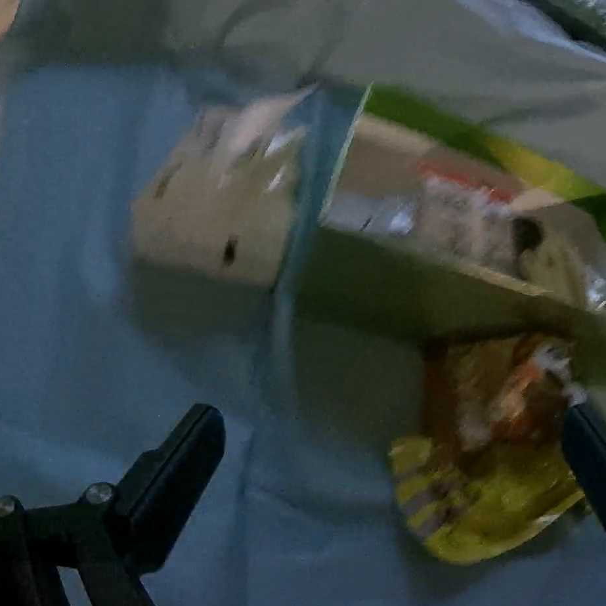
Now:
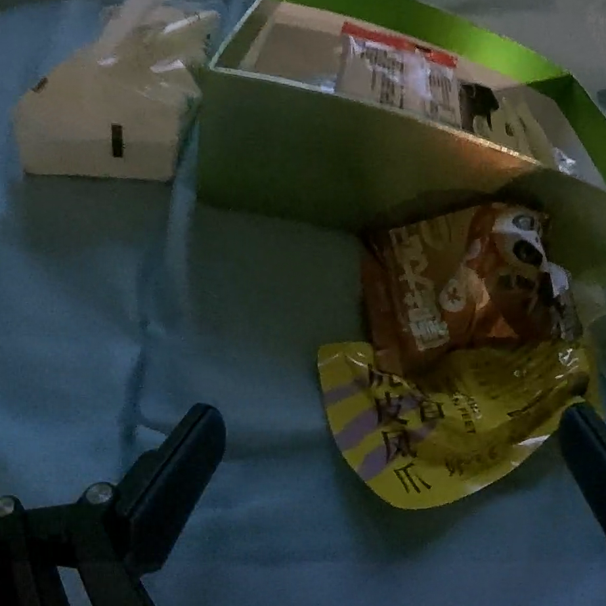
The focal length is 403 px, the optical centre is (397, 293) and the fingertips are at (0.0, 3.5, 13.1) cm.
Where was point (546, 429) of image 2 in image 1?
[558, 509]
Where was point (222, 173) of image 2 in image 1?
[318, 292]
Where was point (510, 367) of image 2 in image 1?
[534, 461]
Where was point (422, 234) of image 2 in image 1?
[475, 355]
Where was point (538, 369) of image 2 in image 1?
[556, 463]
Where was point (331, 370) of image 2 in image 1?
[399, 458]
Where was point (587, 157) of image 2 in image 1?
out of view
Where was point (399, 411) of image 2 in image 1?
[449, 491]
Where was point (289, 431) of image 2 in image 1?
[364, 500]
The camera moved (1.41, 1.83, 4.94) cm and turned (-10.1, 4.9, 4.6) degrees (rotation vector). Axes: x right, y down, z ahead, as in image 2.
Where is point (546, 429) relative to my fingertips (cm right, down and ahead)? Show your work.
Match in image 1: (558, 509)
Lens distortion: too large to triangulate
Depth ≈ 15.1 cm
Right of the camera ≈ 6.1 cm
Down from the camera ≈ 5.6 cm
From the fingertips = (right, down, depth) - fingertips = (6.1, 5.6, 15.1) - (0.0, 3.5, 13.1) = (6.1, 2.1, 2.0) cm
Between the fingers? no
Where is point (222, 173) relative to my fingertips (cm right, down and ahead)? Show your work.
Match in image 1: (318, 292)
Lens distortion: too large to triangulate
Depth ≈ 15.2 cm
Right of the camera ≈ -7.3 cm
Down from the camera ≈ -5.1 cm
From the fingertips = (right, down, depth) - fingertips = (-7.3, -5.1, 15.2) - (0.0, 3.5, 13.1) = (-7.3, -8.6, 2.1) cm
Between the fingers? no
